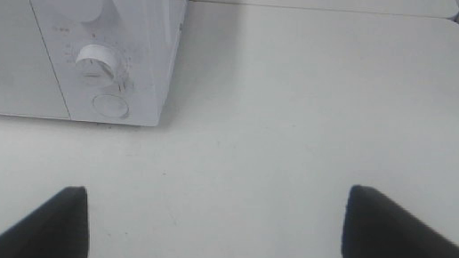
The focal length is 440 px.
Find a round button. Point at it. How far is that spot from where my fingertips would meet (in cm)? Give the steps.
Where the fingertips would meet: pixel (218, 218), depth ≈ 12.0 cm
Round button: pixel (109, 106), depth ≈ 44.6 cm
Forward = object depth − fingertip depth = 44.6 − 12.0 = 32.6 cm
Right of the fingertips ≈ -10.9 cm
Down from the fingertips ≈ -2.8 cm
Distance = √(forward² + right² + down²) = √(32.6² + (-10.9)² + (-2.8)²) = 34.5 cm
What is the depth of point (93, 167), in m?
0.452
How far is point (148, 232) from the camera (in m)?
0.408
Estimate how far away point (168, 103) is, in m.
0.511
